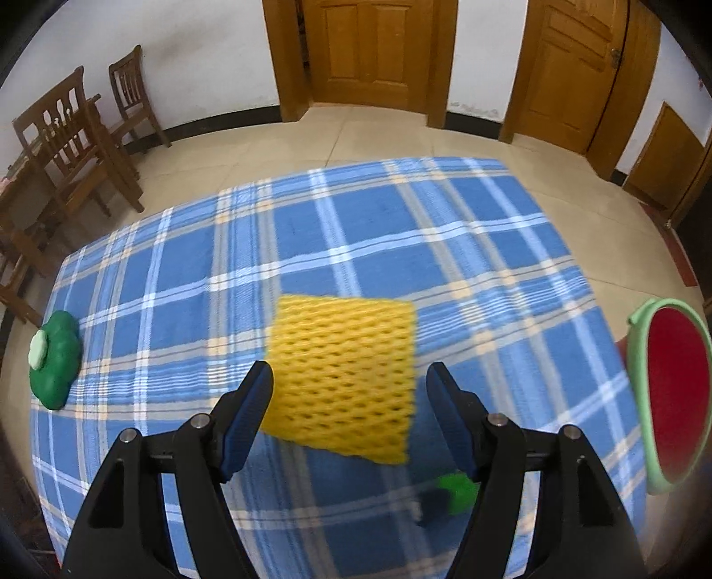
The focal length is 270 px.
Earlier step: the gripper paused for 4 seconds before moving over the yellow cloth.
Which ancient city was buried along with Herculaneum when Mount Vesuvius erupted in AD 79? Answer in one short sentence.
The city of Pompeii was buried by the eruption.

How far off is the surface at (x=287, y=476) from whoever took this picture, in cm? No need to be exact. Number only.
11

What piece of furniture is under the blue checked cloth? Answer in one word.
Table

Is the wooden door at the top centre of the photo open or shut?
Shut

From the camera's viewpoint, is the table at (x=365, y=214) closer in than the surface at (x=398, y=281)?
No

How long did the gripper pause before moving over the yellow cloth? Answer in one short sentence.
The gripper paused for 4 seconds.

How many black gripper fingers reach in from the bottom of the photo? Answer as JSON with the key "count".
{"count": 2}

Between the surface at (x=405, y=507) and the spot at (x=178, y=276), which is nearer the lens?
surface at (x=405, y=507)

